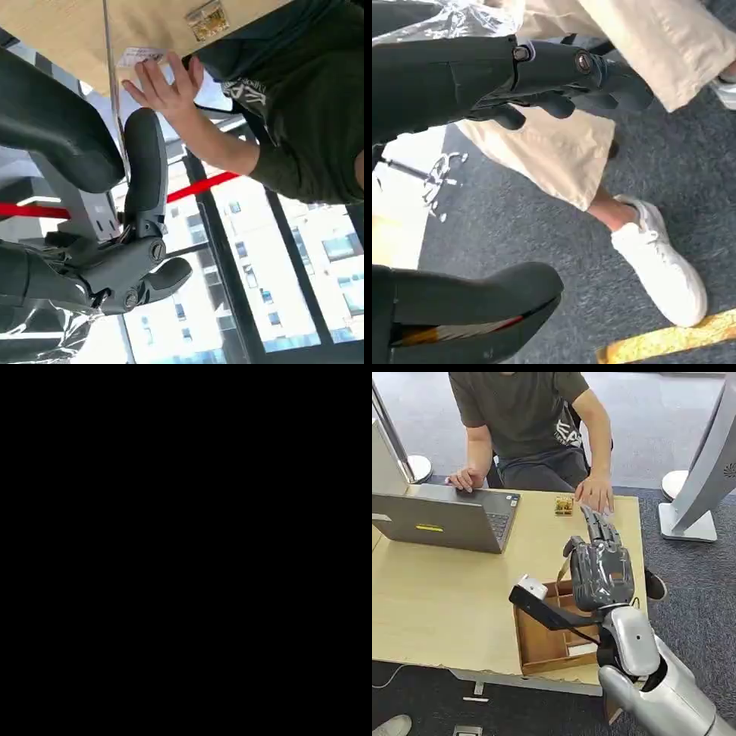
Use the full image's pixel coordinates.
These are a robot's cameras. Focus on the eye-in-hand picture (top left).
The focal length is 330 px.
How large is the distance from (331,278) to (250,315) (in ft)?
2.714

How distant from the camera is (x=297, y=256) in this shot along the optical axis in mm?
3337

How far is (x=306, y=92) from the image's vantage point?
85.6 cm

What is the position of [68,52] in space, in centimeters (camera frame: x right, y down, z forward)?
(-18.4, -21.0, 51.0)

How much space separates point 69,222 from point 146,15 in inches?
37.68

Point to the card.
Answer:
(112,91)

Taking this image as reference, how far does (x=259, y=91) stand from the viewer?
3.178 feet

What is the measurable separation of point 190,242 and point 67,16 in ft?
11.040

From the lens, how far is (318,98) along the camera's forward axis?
841 mm

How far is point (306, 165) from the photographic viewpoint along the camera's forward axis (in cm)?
83.6

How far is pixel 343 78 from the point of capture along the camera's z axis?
32.48 inches

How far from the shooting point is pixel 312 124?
846 mm

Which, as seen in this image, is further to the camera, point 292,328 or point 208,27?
point 292,328

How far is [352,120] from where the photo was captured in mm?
806

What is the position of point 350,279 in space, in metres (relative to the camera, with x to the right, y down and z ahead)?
(1.493, 0.878, 3.179)

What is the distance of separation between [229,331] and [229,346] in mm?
143

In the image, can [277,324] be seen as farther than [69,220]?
Yes

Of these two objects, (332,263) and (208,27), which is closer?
(208,27)
